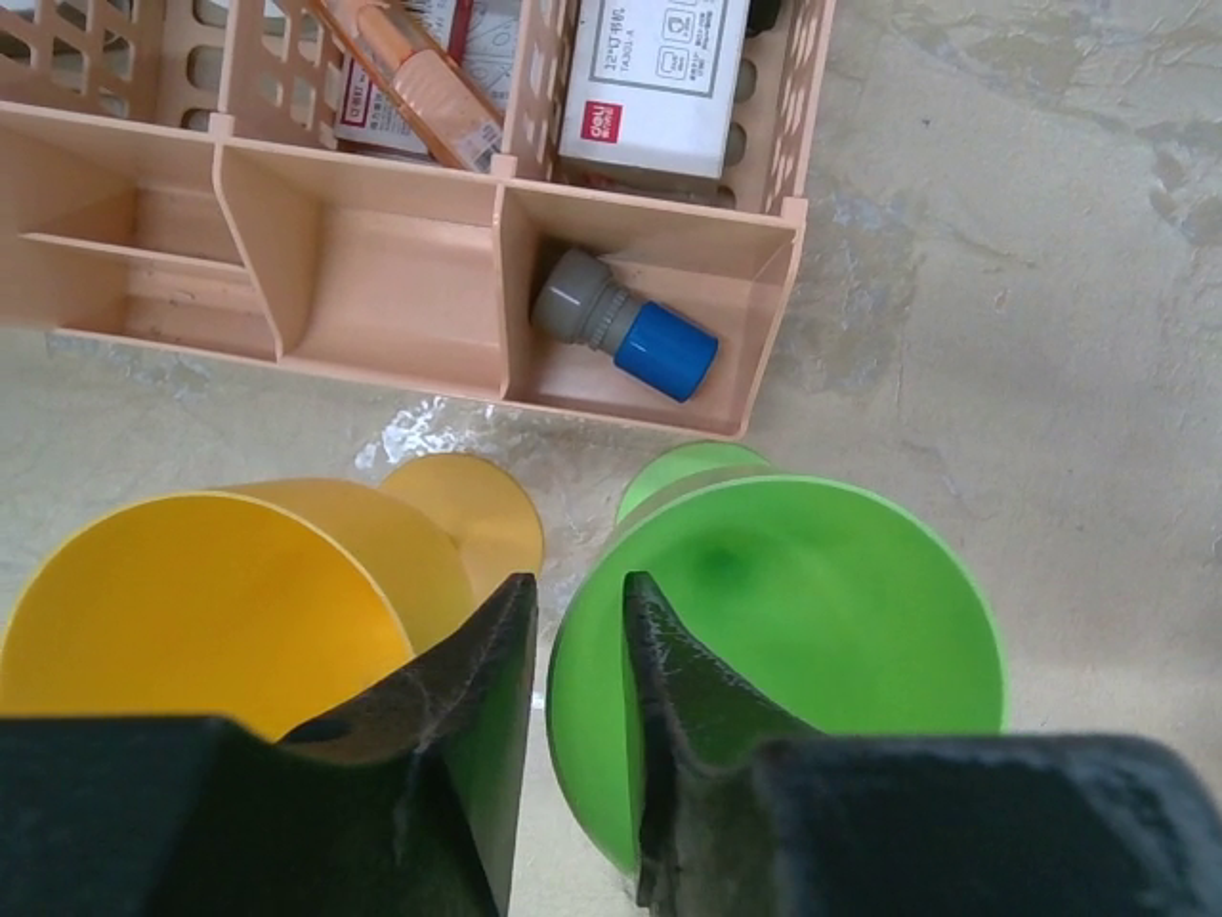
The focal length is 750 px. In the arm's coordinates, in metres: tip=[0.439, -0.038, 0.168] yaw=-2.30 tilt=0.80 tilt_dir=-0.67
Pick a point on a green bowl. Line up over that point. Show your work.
Green bowl: at (808, 581)
Where the gripper would land: (579, 589)
Error right in the image ~ 0.048 m
Error up in the image ~ -0.001 m
Image right, in the arm's axes = (cos(yaw), sin(yaw)) = (cos(-2.30), sin(-2.30)) = (-0.666, -0.746)
Image up, in the arm's axes = (-sin(yaw), cos(yaw)) = (0.746, -0.666)
Move = error right * image right + error up * image up = 0.048 * (-0.666, -0.746) + (-0.001) * (0.746, -0.666) = (-0.033, -0.035) m
Target = tip + move = (0.439, -0.038) + (-0.033, -0.035) = (0.406, -0.073) m
Length of the move = sqrt((-0.033)**2 + (-0.035)**2) = 0.048 m
Already lined up (within 0.02 m)? 0.048 >= 0.02, so no
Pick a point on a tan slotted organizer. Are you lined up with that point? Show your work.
Tan slotted organizer: at (188, 211)
Where the gripper would land: (579, 589)
Error right in the image ~ -0.164 m
Error up in the image ~ 0.118 m
Image right, in the arm's axes = (cos(yaw), sin(yaw)) = (cos(-2.30), sin(-2.30)) = (-0.666, -0.746)
Image up, in the arm's axes = (-sin(yaw), cos(yaw)) = (0.746, -0.666)
Move = error right * image right + error up * image up = -0.164 * (-0.666, -0.746) + 0.118 * (0.746, -0.666) = (0.197, 0.044) m
Target = tip + move = (0.439, -0.038) + (0.197, 0.044) = (0.636, 0.006) m
Length of the move = sqrt(0.197**2 + 0.044**2) = 0.202 m
Lined up (within 0.02 m)? 0.202 >= 0.02, so no
